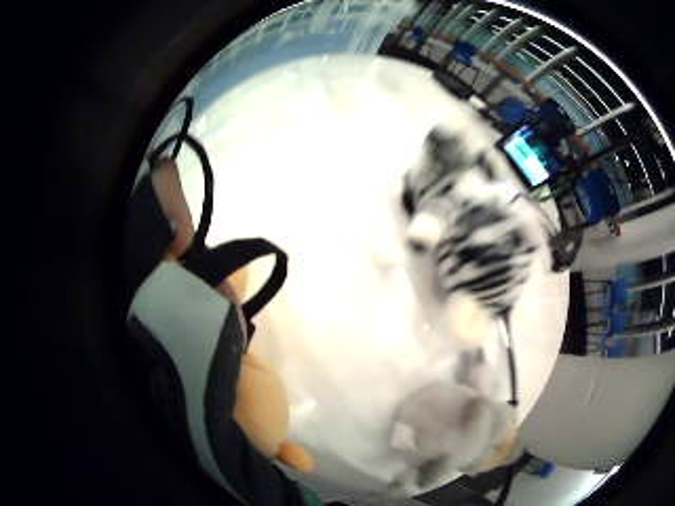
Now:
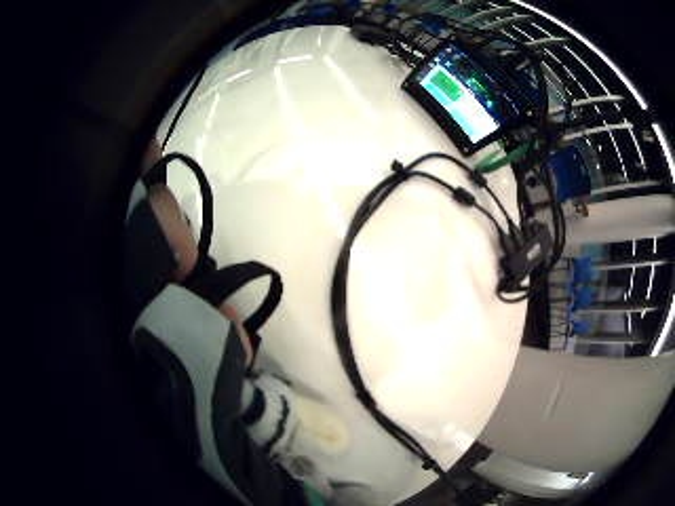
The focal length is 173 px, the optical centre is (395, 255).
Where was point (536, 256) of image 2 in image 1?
[570, 247]
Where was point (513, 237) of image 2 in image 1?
[557, 237]
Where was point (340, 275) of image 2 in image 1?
moved
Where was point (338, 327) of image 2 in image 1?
moved
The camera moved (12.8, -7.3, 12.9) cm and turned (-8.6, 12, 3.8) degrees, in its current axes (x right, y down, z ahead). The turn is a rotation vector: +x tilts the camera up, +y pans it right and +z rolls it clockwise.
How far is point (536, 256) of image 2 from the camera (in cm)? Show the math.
Same point in image 1: (570, 247)
Lens distortion: too large to triangulate
Depth by eye ~ 14.8 cm
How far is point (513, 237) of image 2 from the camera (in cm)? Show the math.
Same point in image 1: (557, 237)
Lens distortion: too large to triangulate
Depth by eye ~ 15.6 cm
